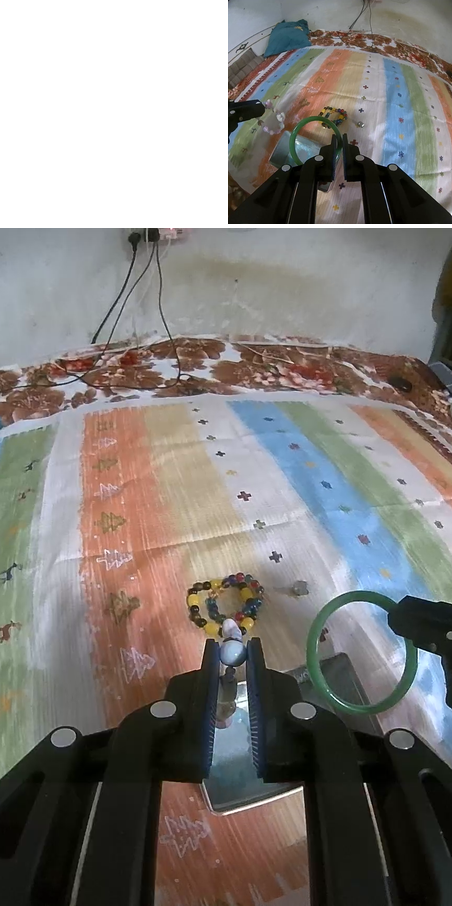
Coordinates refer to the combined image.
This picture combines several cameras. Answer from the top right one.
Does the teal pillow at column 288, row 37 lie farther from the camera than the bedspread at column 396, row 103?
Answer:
yes
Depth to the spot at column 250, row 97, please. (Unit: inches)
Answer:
14.9 inches
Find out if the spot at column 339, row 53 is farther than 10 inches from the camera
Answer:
yes
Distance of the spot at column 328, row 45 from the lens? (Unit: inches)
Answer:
25.8 inches
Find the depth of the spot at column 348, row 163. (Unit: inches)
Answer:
2.9 inches
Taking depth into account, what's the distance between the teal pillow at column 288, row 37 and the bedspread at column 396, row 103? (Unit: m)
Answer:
0.850 meters
